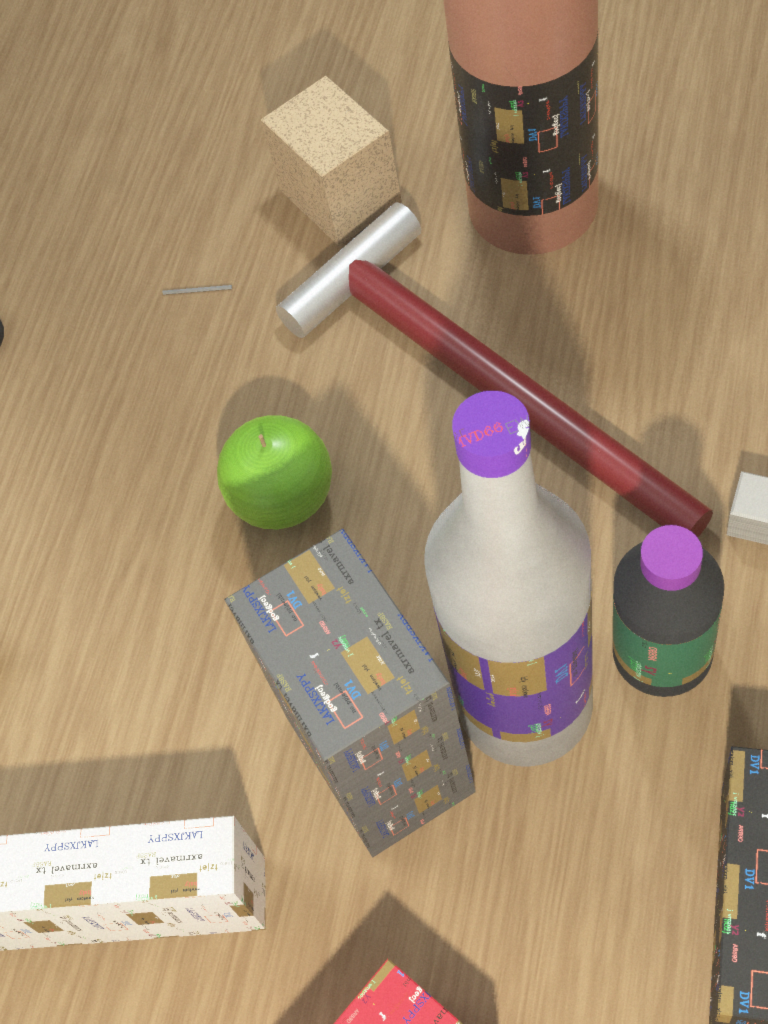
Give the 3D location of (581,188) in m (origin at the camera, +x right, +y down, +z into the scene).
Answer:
(0.126, -0.207, 0.950)

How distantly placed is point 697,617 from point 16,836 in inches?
14.30

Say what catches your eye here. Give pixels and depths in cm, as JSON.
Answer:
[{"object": "bottle", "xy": [666, 612], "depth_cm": 75.0}]

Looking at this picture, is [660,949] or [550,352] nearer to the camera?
[660,949]

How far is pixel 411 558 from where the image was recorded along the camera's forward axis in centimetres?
89.3

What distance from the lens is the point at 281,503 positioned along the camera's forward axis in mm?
869

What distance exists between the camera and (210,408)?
0.964 m

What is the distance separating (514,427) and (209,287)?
478 mm

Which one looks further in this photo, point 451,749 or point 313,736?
point 451,749

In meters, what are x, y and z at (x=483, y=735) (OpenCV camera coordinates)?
(0.054, 0.120, 0.800)

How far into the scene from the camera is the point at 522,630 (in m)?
0.661

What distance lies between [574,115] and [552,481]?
21.9cm

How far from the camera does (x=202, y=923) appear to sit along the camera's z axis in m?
0.779

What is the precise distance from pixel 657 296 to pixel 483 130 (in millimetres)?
160

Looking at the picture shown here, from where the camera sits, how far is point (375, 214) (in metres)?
1.014

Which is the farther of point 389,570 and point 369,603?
point 389,570

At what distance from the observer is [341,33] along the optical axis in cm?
110.8

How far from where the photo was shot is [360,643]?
0.692 m
